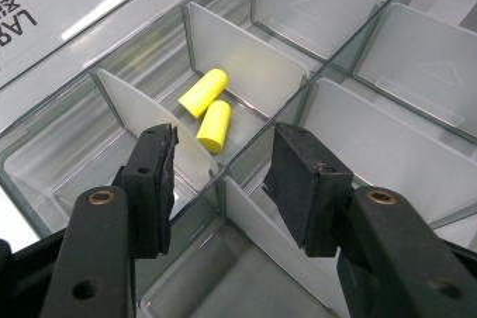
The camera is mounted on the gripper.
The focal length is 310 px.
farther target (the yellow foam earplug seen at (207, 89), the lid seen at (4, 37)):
lid
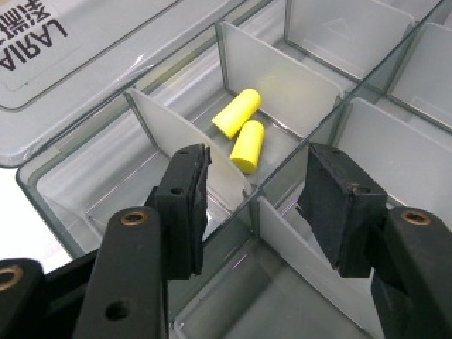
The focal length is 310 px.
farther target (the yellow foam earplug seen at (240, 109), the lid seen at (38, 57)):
lid
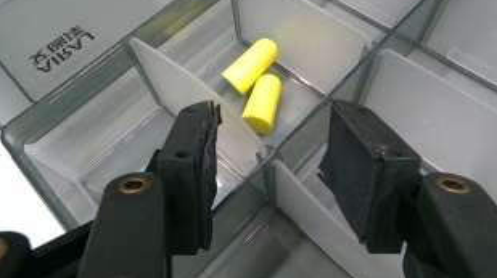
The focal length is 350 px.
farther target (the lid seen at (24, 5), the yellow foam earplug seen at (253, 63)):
lid
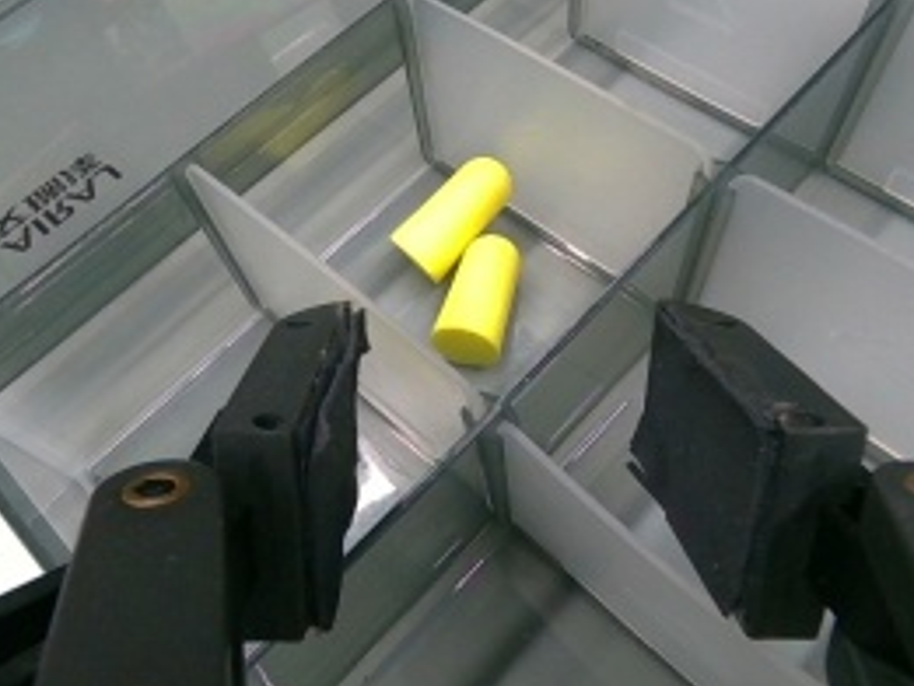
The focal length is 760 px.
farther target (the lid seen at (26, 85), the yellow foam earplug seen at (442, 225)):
lid
